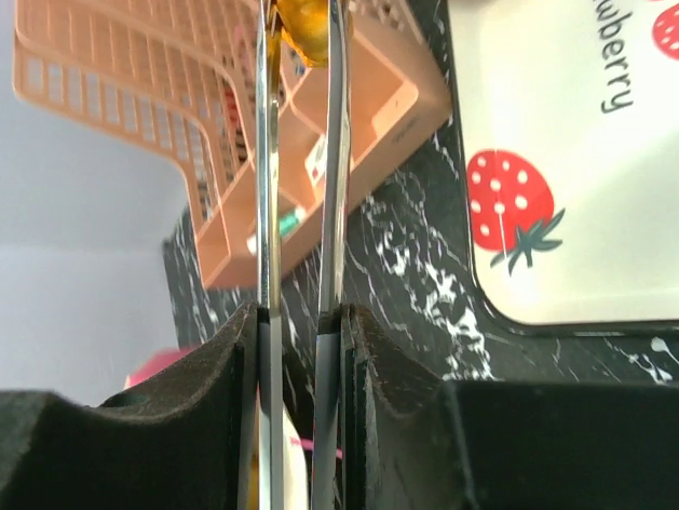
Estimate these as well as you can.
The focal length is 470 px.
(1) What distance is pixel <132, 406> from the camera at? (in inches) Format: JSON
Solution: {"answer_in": 2.7}
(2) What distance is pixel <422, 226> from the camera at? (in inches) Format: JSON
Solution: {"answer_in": 15.1}
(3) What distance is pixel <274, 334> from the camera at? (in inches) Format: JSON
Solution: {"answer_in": 5.1}
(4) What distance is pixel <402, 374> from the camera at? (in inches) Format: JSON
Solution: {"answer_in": 3.4}
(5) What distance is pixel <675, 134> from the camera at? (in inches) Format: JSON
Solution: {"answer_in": 9.5}
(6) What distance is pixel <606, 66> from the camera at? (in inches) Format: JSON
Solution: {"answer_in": 10.6}
